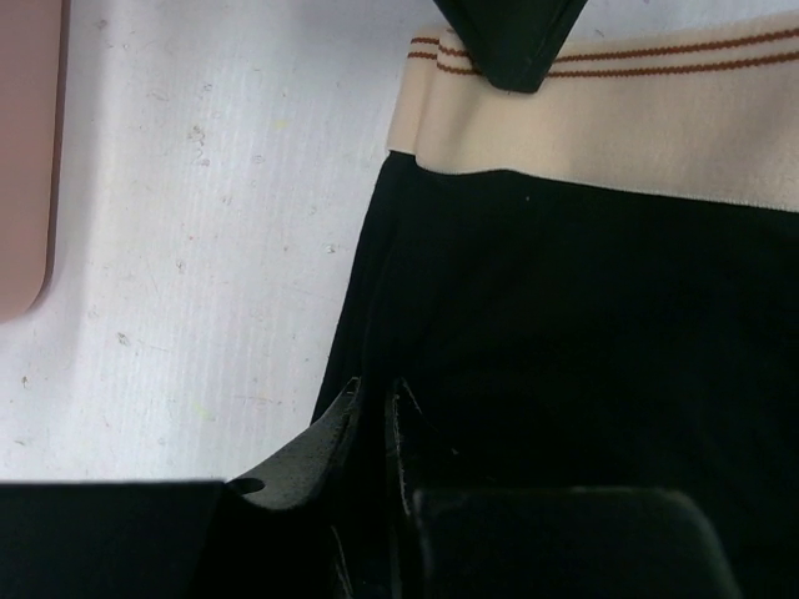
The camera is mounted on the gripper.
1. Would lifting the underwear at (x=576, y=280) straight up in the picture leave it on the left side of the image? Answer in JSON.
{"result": "no"}
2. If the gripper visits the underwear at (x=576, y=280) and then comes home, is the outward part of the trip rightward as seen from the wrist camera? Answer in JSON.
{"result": "yes"}
